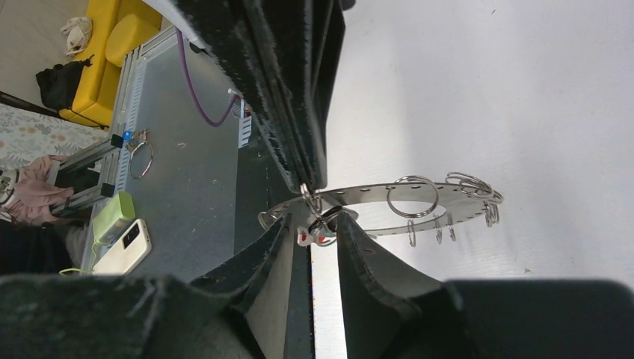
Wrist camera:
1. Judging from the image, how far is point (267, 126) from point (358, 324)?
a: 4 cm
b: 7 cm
b
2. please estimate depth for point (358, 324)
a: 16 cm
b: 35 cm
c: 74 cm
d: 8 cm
d
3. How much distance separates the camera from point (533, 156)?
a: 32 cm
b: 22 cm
a
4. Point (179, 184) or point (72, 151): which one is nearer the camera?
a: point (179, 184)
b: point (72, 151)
a
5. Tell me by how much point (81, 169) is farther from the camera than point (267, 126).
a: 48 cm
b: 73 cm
b
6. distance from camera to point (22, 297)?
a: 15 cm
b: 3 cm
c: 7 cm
b
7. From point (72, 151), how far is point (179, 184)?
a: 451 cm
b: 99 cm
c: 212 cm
c
